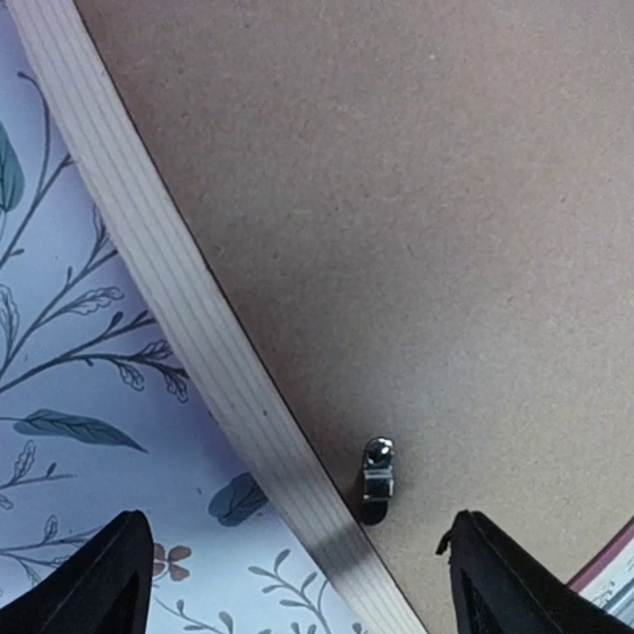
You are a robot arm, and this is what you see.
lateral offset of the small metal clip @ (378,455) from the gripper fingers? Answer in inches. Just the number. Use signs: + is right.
+0.8
